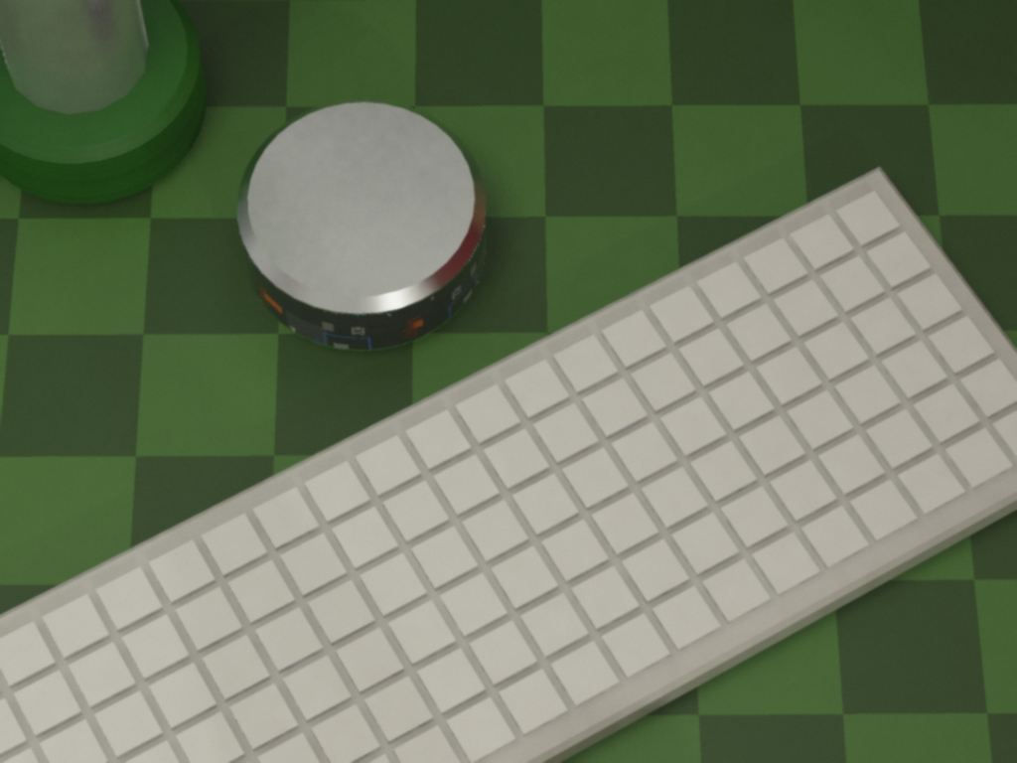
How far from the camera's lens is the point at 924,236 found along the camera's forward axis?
91.2 cm

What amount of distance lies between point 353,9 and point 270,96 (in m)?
0.048

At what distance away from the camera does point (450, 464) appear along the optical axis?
0.871m

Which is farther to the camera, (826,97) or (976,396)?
(826,97)

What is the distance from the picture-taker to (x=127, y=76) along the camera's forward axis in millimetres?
904

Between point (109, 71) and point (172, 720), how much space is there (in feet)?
0.736

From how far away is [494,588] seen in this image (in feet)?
2.791

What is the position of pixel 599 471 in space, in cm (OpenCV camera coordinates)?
(3.0, 3.0, 86.7)

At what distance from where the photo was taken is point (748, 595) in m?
0.847

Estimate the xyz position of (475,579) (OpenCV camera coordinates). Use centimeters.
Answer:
(-1.1, 6.4, 84.9)

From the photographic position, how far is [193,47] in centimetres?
92.2

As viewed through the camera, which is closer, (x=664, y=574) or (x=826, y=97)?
(x=664, y=574)

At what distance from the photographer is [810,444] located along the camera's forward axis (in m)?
0.872

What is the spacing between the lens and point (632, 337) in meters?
0.890

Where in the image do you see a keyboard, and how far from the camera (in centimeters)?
[555, 524], 85.8 centimeters

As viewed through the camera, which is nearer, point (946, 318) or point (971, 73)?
point (946, 318)

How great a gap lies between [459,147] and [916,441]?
185 mm
